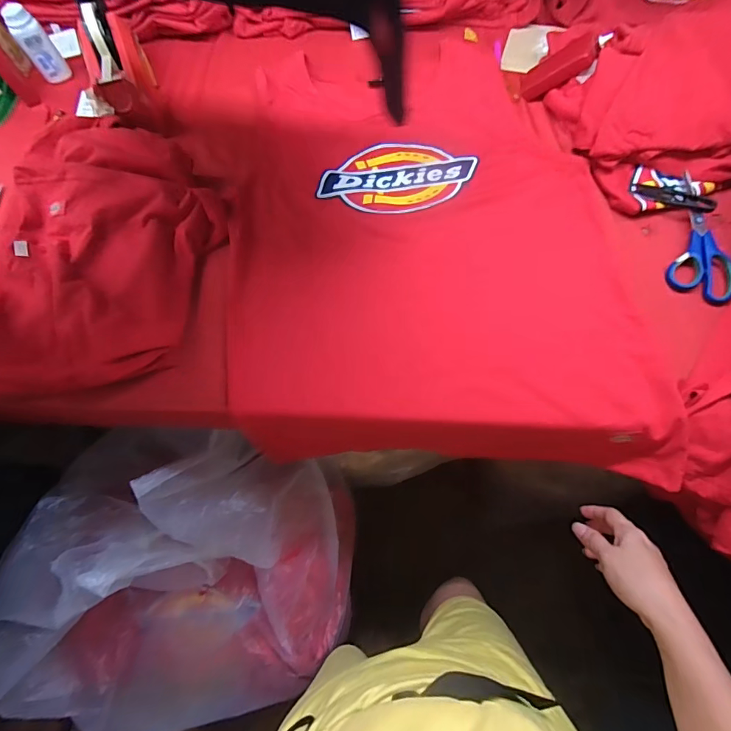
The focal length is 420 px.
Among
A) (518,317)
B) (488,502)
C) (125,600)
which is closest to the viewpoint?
(518,317)

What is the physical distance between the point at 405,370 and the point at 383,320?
2.84 inches

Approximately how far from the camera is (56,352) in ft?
1.540

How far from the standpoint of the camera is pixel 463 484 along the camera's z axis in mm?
1127

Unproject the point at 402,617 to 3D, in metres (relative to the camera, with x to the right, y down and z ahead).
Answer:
(0.099, 0.668, 1.110)

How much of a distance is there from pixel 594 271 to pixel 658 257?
8.3cm

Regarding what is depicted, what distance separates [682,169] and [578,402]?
13.68 inches

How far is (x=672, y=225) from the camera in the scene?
53.6 centimetres

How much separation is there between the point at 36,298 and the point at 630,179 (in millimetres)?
776

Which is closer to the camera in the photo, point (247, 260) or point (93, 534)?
point (247, 260)

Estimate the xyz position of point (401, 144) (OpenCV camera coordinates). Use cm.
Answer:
(5.4, -33.3, 62.1)

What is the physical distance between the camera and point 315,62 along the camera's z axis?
25.96 inches

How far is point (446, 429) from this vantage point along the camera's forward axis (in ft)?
1.818

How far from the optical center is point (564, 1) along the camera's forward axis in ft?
2.243

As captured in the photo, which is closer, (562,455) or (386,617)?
(562,455)

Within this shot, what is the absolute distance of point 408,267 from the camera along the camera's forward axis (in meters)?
0.560

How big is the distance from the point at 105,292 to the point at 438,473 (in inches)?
36.23

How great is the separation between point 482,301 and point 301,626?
562 millimetres

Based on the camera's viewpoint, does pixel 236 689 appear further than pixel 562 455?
Yes

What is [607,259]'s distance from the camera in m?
0.531

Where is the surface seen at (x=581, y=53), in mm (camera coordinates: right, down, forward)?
(303, -439, 575)

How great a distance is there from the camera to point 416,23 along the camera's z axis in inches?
27.70

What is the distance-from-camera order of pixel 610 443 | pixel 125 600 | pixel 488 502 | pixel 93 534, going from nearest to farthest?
pixel 610 443 < pixel 93 534 < pixel 125 600 < pixel 488 502
